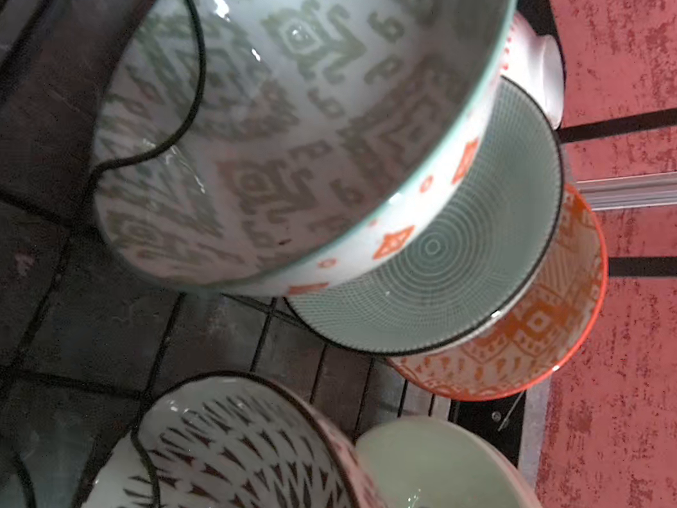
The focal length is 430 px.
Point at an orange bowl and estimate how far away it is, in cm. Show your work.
Location: (497, 364)
Edge pixels: (442, 396), (603, 237)
Size in the image = √((603 − 442)² + (396 − 237)²) = 226 px
Real size ≈ 9.6 cm
Depth = focal length × real size ÷ size in the image = 430 × 9.6 ÷ 226 = 18.3 cm
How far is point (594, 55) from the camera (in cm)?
50.9
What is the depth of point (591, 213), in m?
0.192
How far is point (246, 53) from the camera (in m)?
0.152
